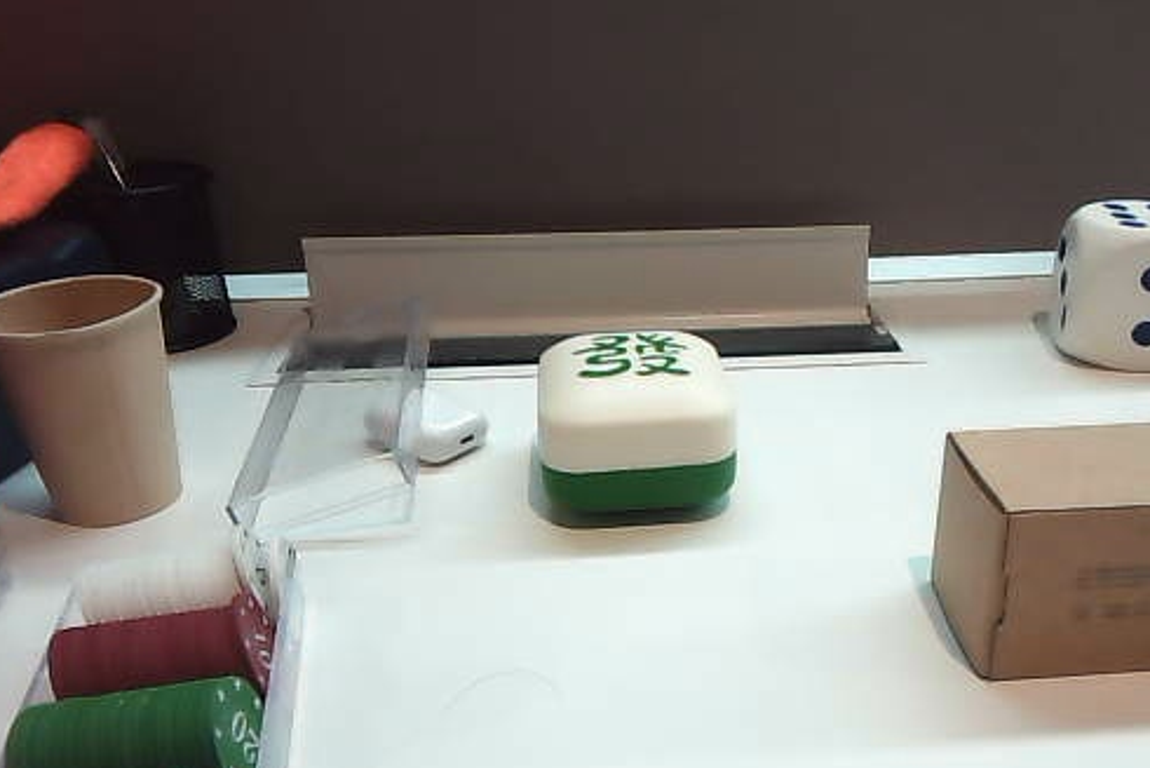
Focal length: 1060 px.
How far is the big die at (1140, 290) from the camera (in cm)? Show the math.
True size ≈ 10.2 cm
Edges: (1140, 200), (1140, 369)
Size in pixels = 369 − 200 = 169 px
Depth = focal length × true size ÷ size in pixels = 1060 × 10.2 ÷ 169 = 64.0 cm
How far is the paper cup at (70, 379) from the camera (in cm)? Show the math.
True size ≈ 10.8 cm
Edges: (60, 281), (86, 524)
Size in pixels = √((86 − 60)² + (524 − 281)²) = 244 px
Depth = focal length × true size ÷ size in pixels = 1060 × 10.8 ÷ 244 = 46.9 cm
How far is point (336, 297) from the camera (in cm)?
70.6
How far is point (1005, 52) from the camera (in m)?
0.703
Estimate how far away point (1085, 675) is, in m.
0.377
